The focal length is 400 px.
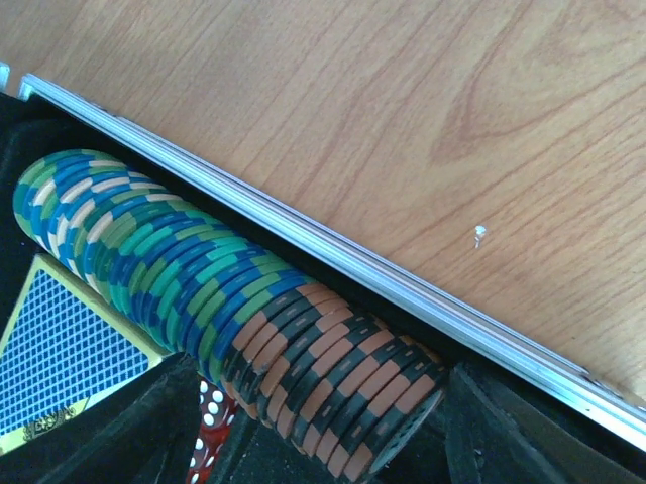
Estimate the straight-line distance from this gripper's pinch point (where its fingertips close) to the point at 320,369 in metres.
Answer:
0.009

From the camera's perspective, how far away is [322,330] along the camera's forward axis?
0.301 feet

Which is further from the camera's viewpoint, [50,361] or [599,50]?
[50,361]

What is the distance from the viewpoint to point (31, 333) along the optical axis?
138 mm

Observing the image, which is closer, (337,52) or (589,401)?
(589,401)

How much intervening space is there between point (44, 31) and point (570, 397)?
23.2 centimetres

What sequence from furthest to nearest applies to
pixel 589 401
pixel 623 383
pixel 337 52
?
pixel 337 52
pixel 623 383
pixel 589 401

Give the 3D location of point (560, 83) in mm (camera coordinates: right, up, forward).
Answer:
(65, 43, 107)

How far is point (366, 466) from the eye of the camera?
83mm

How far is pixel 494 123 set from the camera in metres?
0.113

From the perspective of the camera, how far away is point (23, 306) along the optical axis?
0.140m

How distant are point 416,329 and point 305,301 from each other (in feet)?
0.092

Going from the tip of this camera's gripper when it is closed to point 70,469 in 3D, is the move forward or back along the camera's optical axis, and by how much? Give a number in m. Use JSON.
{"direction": "back", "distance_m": 0.047}

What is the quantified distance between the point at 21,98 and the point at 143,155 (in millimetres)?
54

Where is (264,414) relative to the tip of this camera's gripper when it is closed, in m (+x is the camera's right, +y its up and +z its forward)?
(-0.015, -0.009, -0.003)

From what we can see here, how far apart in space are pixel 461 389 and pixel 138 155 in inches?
4.45

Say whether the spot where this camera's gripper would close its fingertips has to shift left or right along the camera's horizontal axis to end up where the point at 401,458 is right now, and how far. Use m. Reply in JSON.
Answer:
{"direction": "right", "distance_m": 0.022}

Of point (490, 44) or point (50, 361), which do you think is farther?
point (50, 361)

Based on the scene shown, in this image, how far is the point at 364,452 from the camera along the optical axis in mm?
83

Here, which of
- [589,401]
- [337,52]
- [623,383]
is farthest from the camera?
[337,52]

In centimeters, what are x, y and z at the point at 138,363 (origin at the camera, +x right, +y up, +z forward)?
(-5.7, -3.8, 12.2)

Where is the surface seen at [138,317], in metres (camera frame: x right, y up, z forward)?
(-0.050, -0.021, 0.106)

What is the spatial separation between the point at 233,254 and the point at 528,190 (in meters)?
0.083

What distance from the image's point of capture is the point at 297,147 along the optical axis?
0.133m

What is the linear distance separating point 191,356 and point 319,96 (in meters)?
0.089

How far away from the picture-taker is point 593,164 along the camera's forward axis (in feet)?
0.345

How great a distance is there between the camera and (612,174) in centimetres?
10.4
